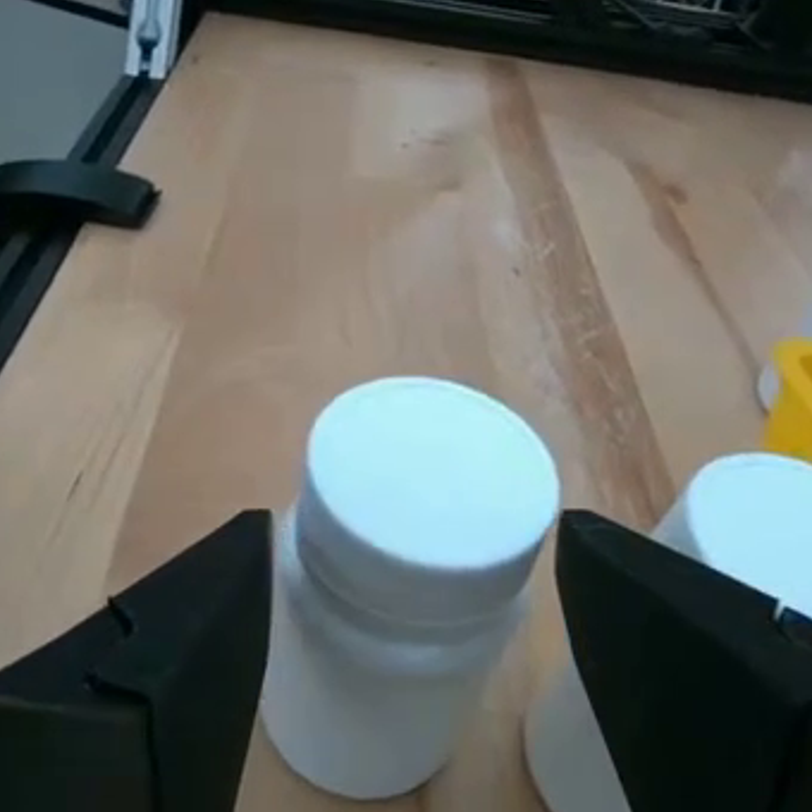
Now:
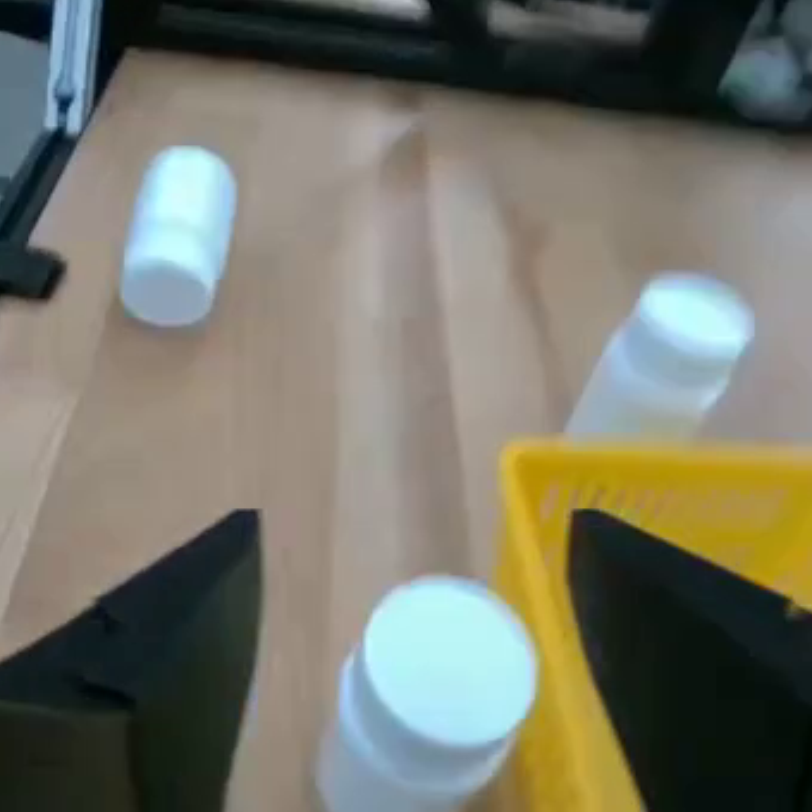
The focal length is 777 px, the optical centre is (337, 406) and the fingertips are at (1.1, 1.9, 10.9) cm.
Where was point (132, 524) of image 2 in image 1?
[254, 459]
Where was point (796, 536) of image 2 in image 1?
out of view
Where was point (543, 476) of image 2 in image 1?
out of view
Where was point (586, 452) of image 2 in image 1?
out of view
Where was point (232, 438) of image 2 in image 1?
[369, 373]
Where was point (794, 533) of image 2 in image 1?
out of view
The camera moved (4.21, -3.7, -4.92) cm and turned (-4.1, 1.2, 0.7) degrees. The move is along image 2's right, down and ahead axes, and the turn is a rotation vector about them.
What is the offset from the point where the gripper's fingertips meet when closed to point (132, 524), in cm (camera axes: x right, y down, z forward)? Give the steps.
In image 1: (254, 459)
Lens distortion: small
With the camera's turn undone = (254, 459) rotated by (4.1, -1.2, -0.7) degrees = (238, 404)
Parallax in y = 404 - 524 = -120 px
Pixels from centre = 404 - 406 = -2 px
Depth = (focal length * move down - pixels from centre * move ahead) / parallax = (777 * (-3.7) - (-2) * (-4.92)) / (-120) = (-2874.9 - 9.84) / (-120) = -2884.74 / (-120) = 24.0 cm
Right of the camera = (x - centre x) * depth / focal length = (132 - 337) * 24.0 / 777 = -6.3 cm
Down from the camera = (y - centre y) * depth / focal length = (524 - 406) * 24.0 / 777 = 3.6 cm
From the fingertips = (right, down, depth) - fingertips = (-6.3, 3.6, 24.0) - (1.1, 1.9, 10.9) = (-7.4, 1.7, 13.1) cm
Between the fingers? no
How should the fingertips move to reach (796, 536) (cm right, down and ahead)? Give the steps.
In image 1: out of view, so can't triangulate
Depth by eye ≈ 23.3 cm
Right of the camera = (x - centre x) * depth / focal length = (796 - 337) * 23.3 / 777 = 13.8 cm
Down from the camera = (y - centre y) * depth / focal length = (536 - 406) * 23.3 / 777 = 3.9 cm
From the fingertips = (right, down, depth) - fingertips = (13.8, 3.9, 23.3) - (1.1, 1.9, 10.9) = (12.7, 2.0, 12.4) cm
Between the fingers? no
